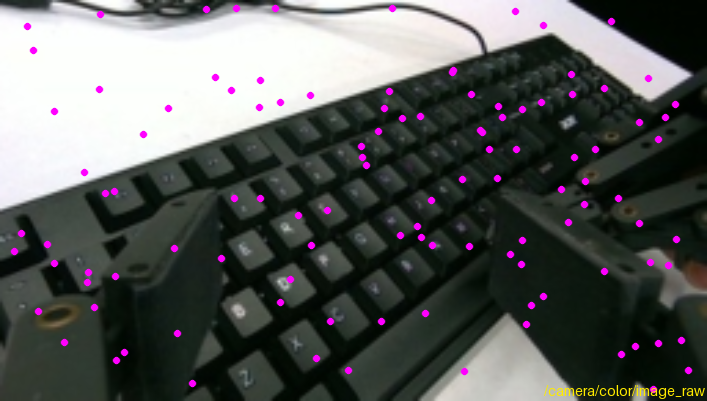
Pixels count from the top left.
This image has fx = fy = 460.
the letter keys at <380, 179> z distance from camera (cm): 20.7
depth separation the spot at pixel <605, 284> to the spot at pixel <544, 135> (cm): 20.5
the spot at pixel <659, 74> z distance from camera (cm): 46.4
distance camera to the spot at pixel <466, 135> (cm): 25.1
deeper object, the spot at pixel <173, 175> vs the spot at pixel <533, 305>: spot at pixel <173, 175>
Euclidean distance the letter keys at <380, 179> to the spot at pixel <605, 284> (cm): 13.8
